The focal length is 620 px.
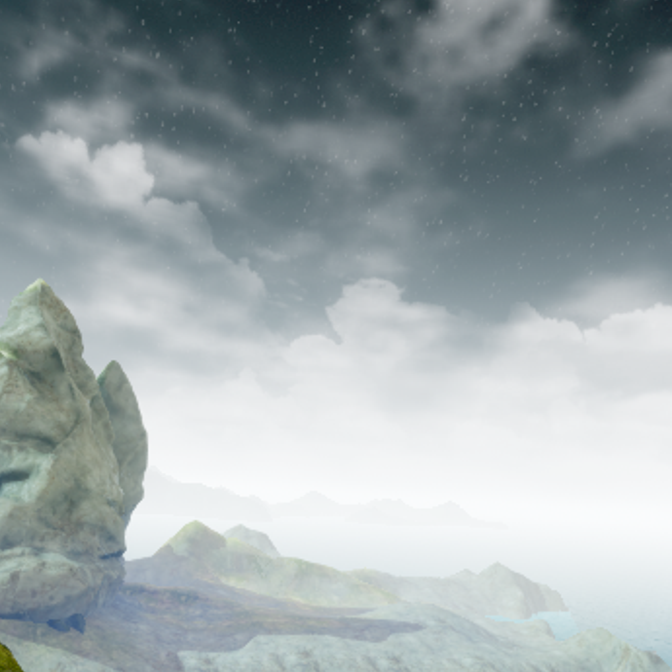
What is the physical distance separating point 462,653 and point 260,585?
98.5 ft

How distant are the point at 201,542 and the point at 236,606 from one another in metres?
19.3

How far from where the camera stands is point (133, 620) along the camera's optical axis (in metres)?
47.1

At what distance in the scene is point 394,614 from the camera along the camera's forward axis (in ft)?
190

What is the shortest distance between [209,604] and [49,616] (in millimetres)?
18551

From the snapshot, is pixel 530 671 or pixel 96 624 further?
pixel 530 671

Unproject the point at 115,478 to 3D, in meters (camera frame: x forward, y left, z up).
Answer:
(58.00, 20.88, -14.10)

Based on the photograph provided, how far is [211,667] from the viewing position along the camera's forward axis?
43246mm

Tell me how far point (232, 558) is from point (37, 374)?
3364 cm

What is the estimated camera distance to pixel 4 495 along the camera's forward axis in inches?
1955

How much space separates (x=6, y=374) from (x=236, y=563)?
3573cm

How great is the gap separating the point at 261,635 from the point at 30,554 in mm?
18924

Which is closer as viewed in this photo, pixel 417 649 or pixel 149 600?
pixel 417 649

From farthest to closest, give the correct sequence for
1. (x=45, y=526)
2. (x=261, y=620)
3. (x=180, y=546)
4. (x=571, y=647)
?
1. (x=180, y=546)
2. (x=571, y=647)
3. (x=261, y=620)
4. (x=45, y=526)

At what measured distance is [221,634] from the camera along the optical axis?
159ft

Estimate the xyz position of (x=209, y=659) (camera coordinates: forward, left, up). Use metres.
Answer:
(44.14, 9.75, -25.07)

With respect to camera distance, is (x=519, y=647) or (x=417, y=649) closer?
(x=417, y=649)

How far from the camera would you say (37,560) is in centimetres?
4334

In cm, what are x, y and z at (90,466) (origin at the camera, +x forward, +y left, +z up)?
(5325, 2128, -1189)

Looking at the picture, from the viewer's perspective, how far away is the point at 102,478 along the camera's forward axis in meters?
53.7

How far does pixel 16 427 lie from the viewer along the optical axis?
52.1 meters

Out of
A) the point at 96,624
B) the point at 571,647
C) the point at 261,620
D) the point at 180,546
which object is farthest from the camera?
the point at 180,546

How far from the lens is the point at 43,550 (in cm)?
4530
